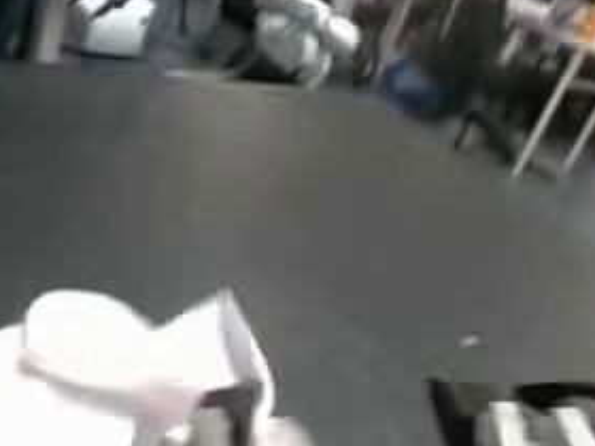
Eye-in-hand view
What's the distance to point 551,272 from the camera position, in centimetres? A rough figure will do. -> Roughly 59cm.
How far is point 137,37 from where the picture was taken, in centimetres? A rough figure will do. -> Roughly 288cm.
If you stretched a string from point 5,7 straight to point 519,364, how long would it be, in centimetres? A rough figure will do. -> Roughly 84cm.
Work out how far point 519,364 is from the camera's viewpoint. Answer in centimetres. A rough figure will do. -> Roughly 44cm.
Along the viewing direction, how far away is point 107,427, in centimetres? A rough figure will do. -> Roughly 29cm.
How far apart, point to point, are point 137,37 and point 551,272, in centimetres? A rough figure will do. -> Roughly 257cm.
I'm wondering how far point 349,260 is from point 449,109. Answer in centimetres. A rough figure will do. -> Roughly 357cm.
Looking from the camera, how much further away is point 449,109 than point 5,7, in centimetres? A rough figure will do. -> Roughly 293cm.
